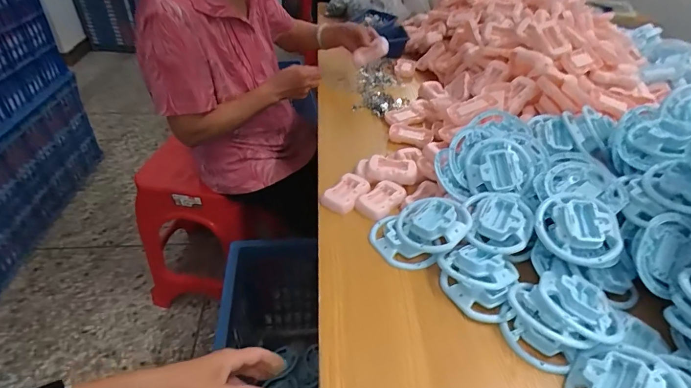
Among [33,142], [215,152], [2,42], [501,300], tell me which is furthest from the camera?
[33,142]

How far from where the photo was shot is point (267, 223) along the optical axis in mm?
1010

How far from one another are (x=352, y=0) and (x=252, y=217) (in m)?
0.836

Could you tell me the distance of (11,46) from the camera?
123.6cm

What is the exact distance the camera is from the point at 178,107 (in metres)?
0.764

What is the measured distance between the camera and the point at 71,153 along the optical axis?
1.519m

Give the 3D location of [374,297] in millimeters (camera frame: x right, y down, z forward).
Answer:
(37, 133, 485)

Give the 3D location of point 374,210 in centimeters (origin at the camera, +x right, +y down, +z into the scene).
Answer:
(4.5, 2.6, 59.2)

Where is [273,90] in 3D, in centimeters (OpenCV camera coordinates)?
(-15.6, -22.6, 82.5)

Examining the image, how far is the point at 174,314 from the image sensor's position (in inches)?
47.05

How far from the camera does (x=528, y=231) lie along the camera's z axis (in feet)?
1.700

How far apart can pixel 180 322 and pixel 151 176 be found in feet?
1.594

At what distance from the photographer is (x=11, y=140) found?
1232 millimetres

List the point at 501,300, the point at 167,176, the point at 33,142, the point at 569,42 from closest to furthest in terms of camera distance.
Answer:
the point at 501,300 < the point at 569,42 < the point at 167,176 < the point at 33,142

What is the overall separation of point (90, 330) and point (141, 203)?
0.450m

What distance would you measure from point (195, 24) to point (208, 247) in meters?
0.888

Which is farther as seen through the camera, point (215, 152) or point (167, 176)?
point (167, 176)

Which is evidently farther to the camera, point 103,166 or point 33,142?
point 103,166

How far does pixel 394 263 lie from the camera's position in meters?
0.526

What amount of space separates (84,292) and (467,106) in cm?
129.4

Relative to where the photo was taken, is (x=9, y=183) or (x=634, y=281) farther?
(x=9, y=183)

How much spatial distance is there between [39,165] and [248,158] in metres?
0.979

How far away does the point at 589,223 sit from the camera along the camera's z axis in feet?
1.580
